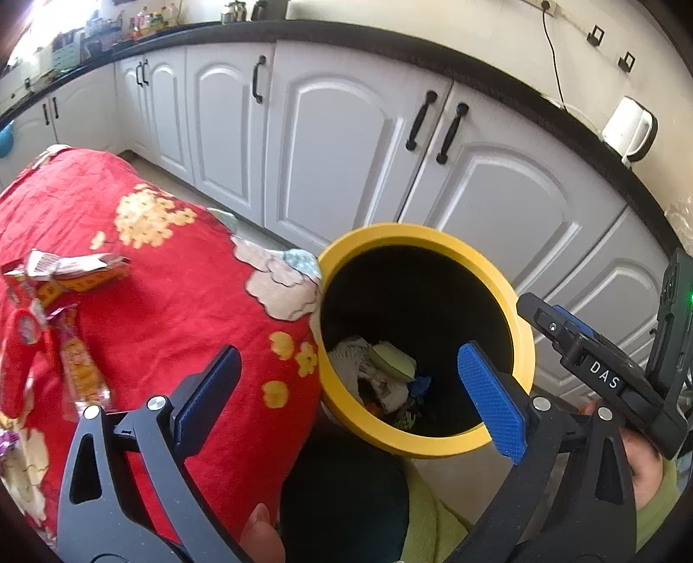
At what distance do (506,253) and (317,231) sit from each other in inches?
19.50

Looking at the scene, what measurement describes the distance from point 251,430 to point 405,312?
33.2 cm

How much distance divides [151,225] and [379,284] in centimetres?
29.3

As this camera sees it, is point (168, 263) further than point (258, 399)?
Yes

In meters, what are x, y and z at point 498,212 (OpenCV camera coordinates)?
(0.294, -0.122, 0.445)

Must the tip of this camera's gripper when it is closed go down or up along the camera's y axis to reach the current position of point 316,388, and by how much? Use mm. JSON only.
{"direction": "down", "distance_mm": 47}

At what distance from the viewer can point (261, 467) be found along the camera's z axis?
119mm

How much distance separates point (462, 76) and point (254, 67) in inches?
17.79

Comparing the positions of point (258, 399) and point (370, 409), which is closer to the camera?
point (258, 399)

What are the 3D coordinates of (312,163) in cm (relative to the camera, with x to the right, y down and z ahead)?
(-8.1, -26.8, 59.8)

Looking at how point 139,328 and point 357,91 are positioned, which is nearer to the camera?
point 139,328

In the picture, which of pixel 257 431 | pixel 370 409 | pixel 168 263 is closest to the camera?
pixel 257 431

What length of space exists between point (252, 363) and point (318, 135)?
53.5cm

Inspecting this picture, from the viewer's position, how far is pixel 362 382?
1.382 feet

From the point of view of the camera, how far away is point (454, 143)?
0.410 meters

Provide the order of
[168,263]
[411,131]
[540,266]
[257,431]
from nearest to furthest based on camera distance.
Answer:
1. [257,431]
2. [168,263]
3. [411,131]
4. [540,266]

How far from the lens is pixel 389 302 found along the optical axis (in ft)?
1.339

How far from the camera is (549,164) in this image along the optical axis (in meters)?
0.330

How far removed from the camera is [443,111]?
382 mm

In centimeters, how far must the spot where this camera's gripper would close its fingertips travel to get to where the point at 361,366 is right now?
31.3

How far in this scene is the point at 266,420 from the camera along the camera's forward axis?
132 millimetres

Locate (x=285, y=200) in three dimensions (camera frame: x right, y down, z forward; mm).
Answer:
(-173, -214, 725)

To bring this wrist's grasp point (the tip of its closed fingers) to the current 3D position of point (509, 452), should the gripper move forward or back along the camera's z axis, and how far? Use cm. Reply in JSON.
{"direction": "back", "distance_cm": 7.2}

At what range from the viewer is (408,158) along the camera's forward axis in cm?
47.6

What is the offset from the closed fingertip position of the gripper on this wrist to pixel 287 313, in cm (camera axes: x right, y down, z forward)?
(-3.8, -1.0, 4.2)

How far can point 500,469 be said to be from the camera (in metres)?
0.493

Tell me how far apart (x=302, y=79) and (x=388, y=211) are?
0.358 m
